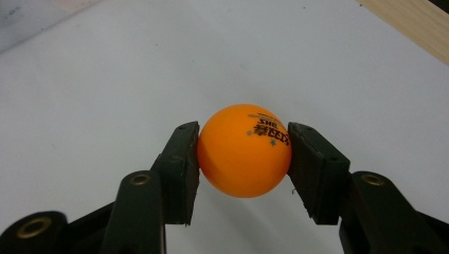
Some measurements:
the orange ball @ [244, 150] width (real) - 3 cm
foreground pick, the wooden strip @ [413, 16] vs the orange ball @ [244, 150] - the orange ball
